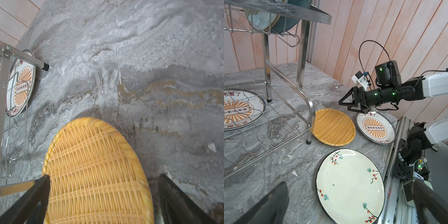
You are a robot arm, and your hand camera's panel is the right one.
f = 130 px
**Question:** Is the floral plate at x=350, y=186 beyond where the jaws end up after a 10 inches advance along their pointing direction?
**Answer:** no

